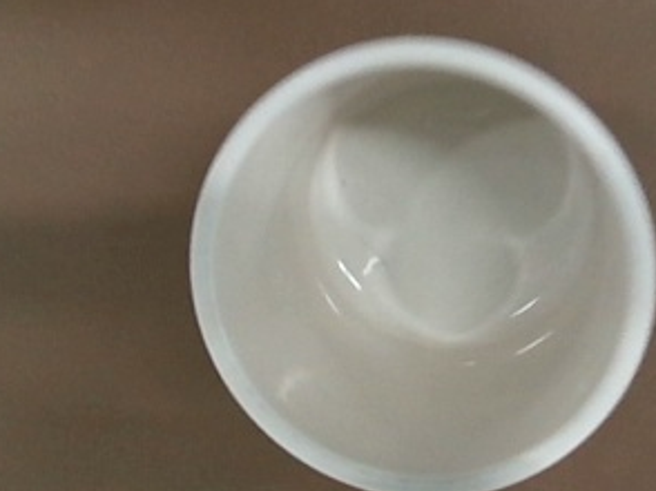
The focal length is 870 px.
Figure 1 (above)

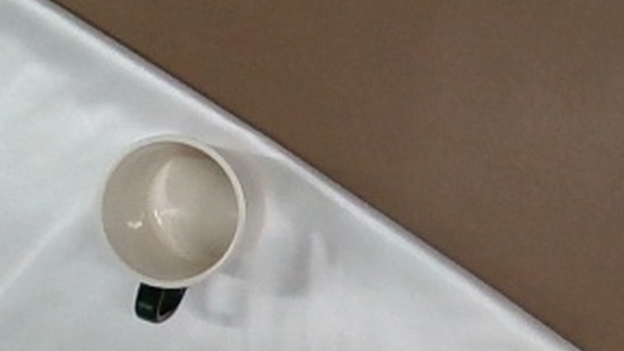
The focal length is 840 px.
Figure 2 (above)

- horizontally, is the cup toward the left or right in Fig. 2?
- left
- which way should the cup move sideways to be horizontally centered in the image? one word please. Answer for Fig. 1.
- left
